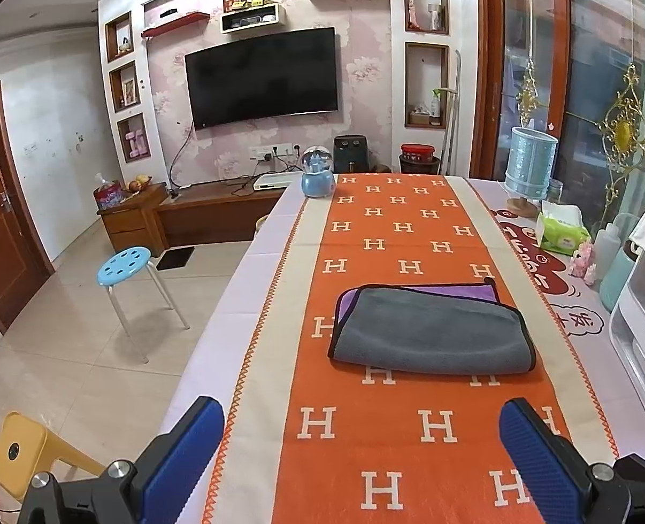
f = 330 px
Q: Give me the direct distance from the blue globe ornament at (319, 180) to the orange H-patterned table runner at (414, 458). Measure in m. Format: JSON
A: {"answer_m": 0.81}
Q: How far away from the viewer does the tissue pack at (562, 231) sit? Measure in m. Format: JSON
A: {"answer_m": 0.63}
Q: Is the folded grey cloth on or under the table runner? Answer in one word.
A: On
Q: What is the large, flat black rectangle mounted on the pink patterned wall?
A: A television
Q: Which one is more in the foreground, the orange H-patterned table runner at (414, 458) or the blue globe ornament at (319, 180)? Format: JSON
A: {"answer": "orange H-patterned table runner"}
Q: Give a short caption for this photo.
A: Robot grippers facing a folded cloth on a table
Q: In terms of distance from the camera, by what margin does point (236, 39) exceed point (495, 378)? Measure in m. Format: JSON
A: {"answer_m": 1.55}
